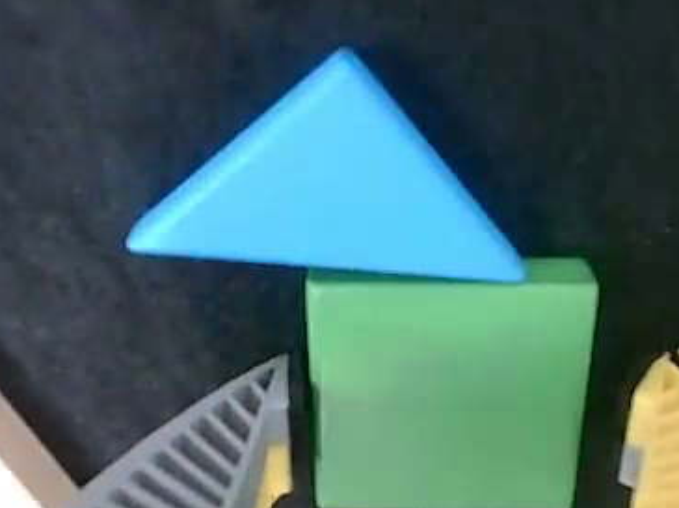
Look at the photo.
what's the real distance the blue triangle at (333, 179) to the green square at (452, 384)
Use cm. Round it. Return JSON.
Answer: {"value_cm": 3}
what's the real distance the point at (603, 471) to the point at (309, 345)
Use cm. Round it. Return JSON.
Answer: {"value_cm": 5}
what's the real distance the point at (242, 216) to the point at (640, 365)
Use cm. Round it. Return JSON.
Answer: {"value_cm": 6}
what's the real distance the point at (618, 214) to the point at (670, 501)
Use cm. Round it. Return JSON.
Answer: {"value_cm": 3}
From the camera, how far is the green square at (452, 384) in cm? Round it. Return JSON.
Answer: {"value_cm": 10}
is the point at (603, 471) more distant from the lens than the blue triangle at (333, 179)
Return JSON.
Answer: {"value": true}
